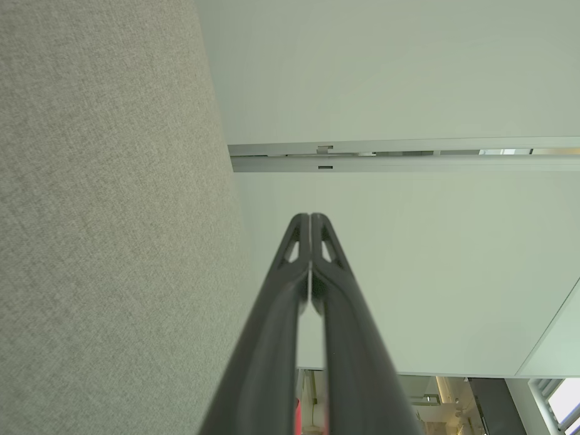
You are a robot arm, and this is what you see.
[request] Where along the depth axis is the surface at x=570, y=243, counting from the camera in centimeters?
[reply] 75.8
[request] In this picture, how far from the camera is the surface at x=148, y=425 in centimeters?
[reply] 23.1
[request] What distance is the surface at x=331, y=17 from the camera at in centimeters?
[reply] 54.2
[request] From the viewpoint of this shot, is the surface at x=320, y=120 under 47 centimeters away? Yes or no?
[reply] No
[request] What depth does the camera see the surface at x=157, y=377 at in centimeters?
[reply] 24.2
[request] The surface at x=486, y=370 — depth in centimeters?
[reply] 109.9
